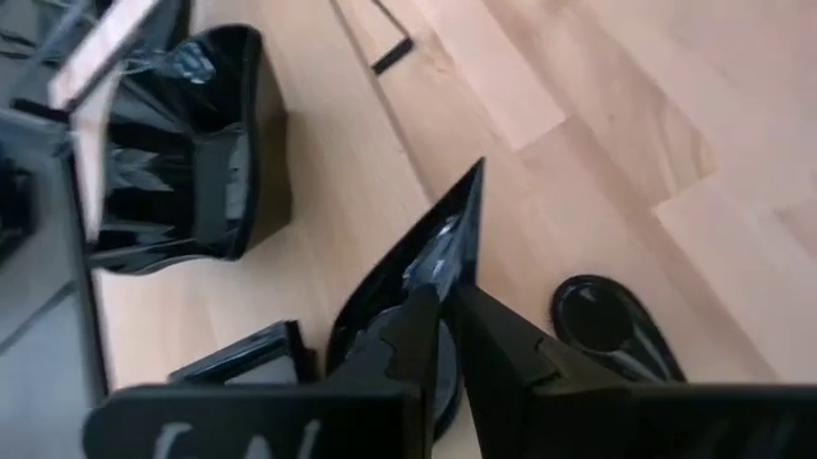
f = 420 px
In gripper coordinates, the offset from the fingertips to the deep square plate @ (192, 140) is eleven centimetres to the left, three centimetres up and ten centimetres forward.
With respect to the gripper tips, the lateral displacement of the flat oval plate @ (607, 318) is ten centimetres to the right.
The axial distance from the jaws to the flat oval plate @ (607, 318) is eleven centimetres.
